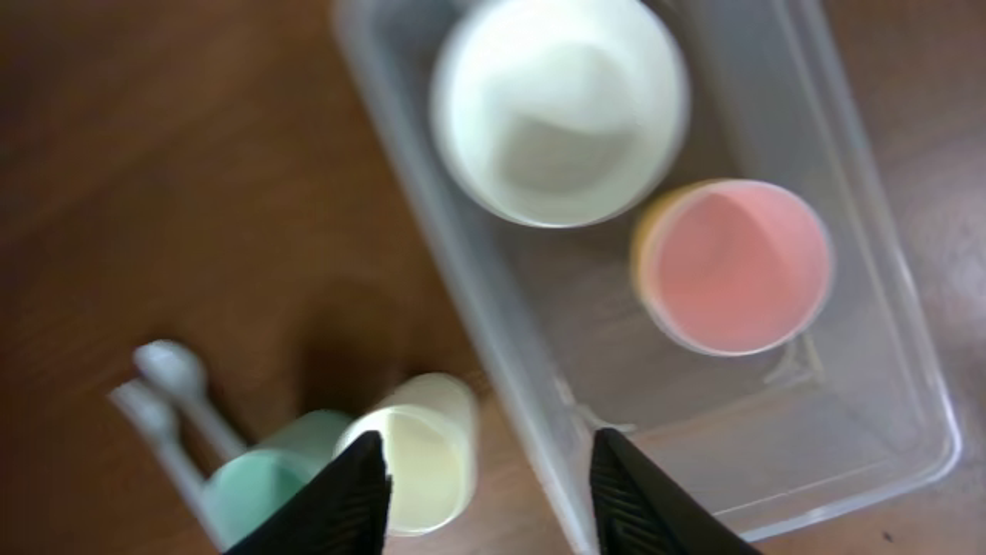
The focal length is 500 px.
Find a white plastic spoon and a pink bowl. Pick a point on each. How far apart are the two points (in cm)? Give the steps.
White plastic spoon: pixel (170, 364), depth ≈ 38.0 cm
Pink bowl: pixel (734, 264), depth ≈ 22.4 cm
Gap across the image ≈ 36.3 cm
Depth gap = 38.0 - 22.4 = 15.6 cm
Total distance = √(gap across the image² + depth gap²) = √(36.3² + 15.6²) = 39.5 cm
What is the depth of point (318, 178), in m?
0.34
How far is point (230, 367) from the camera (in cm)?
38.0
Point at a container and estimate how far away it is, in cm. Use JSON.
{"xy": [798, 430], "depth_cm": 33.2}
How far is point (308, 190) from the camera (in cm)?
34.8
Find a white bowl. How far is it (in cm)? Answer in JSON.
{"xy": [560, 87], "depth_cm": 28.5}
